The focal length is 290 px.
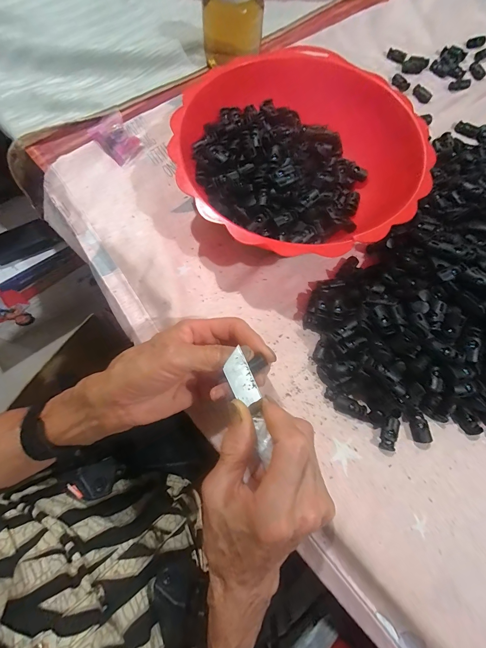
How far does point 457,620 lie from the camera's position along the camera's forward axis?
0.211 metres

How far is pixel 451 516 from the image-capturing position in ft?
0.774

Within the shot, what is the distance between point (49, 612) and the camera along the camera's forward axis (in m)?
0.215

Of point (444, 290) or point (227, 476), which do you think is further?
point (444, 290)

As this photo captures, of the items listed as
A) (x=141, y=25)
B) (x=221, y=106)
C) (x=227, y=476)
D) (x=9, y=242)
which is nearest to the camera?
(x=227, y=476)

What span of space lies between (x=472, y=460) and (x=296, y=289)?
0.216m

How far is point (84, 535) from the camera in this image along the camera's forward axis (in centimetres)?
26.2

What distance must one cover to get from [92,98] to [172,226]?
226 millimetres

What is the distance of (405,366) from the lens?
241 millimetres

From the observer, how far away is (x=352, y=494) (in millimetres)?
237

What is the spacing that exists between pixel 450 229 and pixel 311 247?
15.4 cm

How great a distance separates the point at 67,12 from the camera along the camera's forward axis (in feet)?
1.399

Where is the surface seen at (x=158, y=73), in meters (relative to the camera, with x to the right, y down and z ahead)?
(-0.114, -0.340, 0.397)

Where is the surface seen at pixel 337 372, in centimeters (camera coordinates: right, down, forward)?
(8.3, 4.2, 25.6)

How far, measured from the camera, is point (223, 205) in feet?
0.976

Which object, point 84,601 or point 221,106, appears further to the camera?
point 221,106

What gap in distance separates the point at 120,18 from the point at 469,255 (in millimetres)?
559

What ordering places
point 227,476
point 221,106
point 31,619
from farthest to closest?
point 221,106 > point 31,619 > point 227,476

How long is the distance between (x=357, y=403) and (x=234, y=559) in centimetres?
15.2

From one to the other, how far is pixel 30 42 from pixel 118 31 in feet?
0.379

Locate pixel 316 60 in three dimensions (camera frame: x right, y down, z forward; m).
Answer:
(0.079, -0.286, 0.317)

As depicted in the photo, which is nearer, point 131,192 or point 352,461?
point 352,461

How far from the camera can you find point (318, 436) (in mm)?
254
